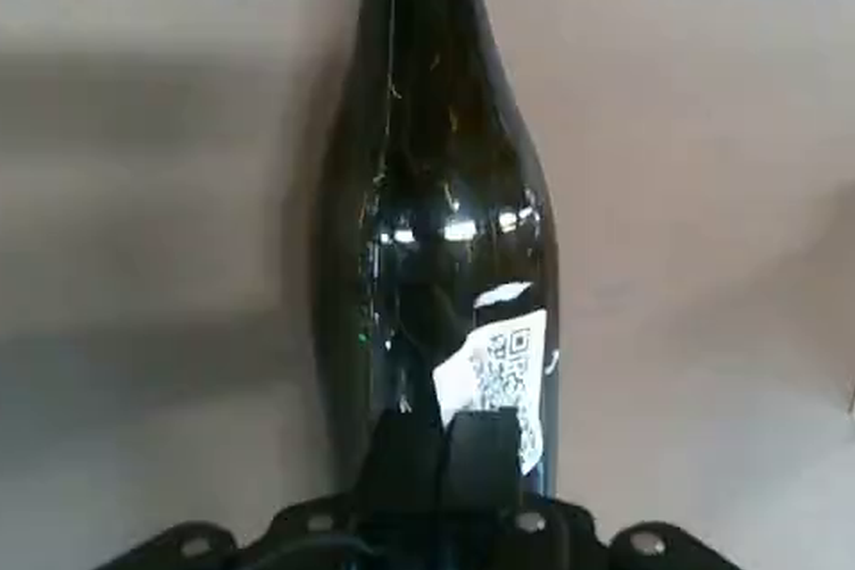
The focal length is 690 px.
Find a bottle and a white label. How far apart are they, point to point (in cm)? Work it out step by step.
Bottle: at (434, 227), depth ≈ 19.8 cm
White label: at (493, 372), depth ≈ 20.7 cm
Difference in the image plane ≈ 4.7 cm
Depth difference = 20.7 - 19.8 = 0.9 cm
Straight-line distance = sqrt(difference in the image plane^2 + depth difference^2) = sqrt(4.7^2 + 0.9^2) = 4.8 cm
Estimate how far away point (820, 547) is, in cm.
55.2
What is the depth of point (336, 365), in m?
0.222
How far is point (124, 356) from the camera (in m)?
0.235
